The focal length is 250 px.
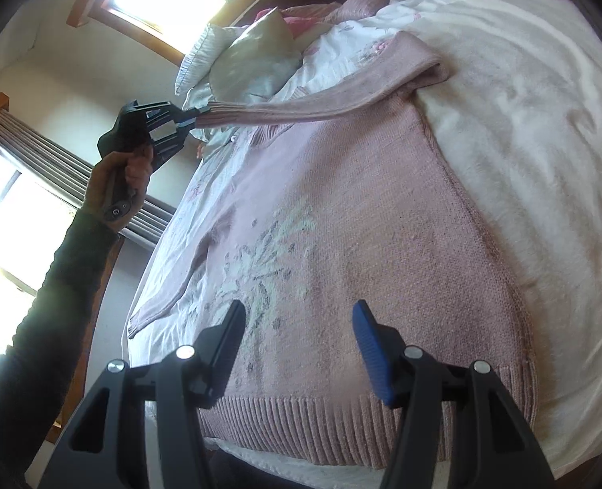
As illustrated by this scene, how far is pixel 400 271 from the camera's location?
174 mm

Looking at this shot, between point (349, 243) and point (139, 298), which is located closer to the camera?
point (349, 243)

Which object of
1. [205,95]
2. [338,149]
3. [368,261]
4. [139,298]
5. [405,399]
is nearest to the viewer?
[405,399]

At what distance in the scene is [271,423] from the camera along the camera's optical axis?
19.9cm

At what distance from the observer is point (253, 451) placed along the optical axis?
0.760 ft

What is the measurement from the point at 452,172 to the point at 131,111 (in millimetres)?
385

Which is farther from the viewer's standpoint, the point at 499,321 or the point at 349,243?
the point at 349,243

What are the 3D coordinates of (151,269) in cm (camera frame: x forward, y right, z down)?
(82.3, -57.9, 9.5)

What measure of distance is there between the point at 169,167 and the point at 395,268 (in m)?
2.168

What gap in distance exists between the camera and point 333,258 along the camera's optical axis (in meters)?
0.232

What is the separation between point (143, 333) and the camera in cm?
53.7

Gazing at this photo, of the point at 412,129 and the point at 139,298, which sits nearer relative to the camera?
the point at 412,129

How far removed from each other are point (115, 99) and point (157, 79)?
49.7 centimetres

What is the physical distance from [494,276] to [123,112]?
43.9cm

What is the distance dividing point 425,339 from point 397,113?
24.9 cm

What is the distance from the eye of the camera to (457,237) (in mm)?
150

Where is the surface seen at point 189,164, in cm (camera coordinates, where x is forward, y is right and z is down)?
(202.5, -103.2, -74.0)

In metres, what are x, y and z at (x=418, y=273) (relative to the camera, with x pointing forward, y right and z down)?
(0.162, 0.085, 0.021)

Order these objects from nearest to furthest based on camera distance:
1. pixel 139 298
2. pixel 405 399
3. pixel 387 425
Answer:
pixel 405 399
pixel 387 425
pixel 139 298

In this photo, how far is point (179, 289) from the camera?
1.743ft

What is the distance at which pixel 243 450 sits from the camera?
0.251m

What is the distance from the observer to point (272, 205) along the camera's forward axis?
369 millimetres

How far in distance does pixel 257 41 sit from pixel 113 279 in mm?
1506
